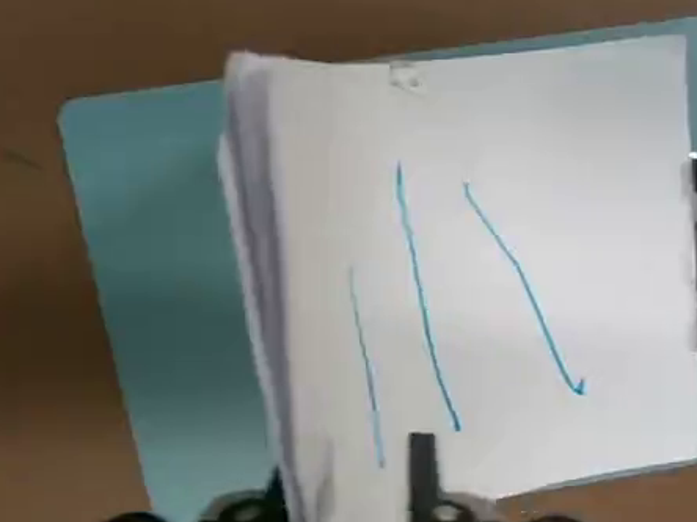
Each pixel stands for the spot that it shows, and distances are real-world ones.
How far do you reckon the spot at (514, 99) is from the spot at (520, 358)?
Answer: 123 millimeters
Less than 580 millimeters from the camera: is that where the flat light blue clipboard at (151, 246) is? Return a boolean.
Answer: true
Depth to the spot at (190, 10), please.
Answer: 265 millimeters
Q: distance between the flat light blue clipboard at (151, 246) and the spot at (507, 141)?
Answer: 168 millimeters
